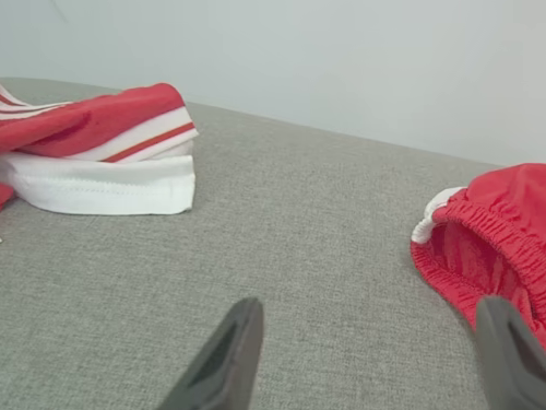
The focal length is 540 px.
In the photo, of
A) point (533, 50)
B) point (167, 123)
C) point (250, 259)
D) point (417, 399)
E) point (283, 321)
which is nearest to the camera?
point (417, 399)

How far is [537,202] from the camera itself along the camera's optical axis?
10.37 inches

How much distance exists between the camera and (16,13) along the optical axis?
68.2 cm

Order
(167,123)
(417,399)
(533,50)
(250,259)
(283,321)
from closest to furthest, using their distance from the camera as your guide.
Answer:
(417,399), (283,321), (250,259), (167,123), (533,50)

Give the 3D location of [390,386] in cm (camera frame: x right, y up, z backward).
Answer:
(4.9, -7.6, -21.3)

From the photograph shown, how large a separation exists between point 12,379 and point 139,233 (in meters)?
0.103

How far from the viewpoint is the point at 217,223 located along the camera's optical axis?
0.308 metres

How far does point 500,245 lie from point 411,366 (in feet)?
0.241

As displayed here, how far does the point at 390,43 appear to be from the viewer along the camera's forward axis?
619 millimetres

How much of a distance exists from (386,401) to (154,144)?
0.195m

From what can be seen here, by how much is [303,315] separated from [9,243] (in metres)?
0.149

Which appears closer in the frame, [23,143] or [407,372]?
[407,372]

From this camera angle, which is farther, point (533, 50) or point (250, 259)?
point (533, 50)

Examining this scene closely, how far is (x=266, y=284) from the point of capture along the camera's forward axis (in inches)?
10.39

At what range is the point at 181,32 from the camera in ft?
2.156

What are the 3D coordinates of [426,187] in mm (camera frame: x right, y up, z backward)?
(111, 13, -384)

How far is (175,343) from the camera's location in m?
0.229

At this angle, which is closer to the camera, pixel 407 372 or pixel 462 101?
pixel 407 372

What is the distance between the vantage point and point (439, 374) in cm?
21.9

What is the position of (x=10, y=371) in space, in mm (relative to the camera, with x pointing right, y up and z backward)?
(-101, -65, -214)

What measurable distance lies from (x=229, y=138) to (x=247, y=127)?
3.4 cm

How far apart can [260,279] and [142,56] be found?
1.570 feet

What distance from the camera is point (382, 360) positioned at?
0.224 meters
